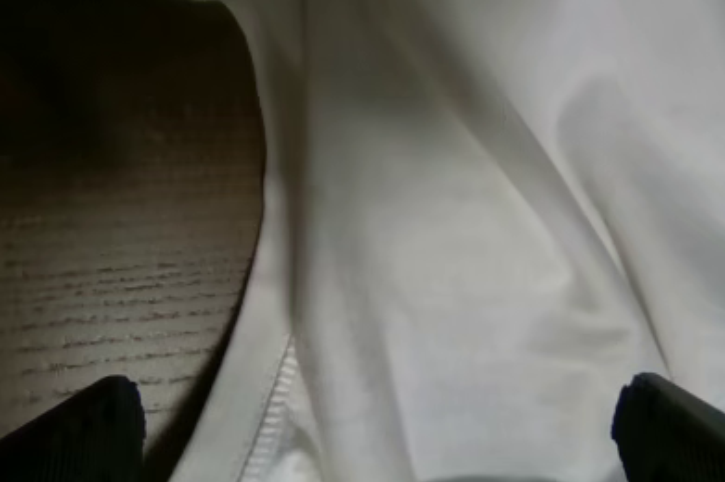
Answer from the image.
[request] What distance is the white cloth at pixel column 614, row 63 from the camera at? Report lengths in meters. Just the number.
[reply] 0.169
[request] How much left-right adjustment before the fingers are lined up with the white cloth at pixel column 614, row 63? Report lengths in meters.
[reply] right: 0.066
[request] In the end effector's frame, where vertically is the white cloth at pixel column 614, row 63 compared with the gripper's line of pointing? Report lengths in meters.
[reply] up: 0.031
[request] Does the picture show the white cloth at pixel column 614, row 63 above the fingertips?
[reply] yes
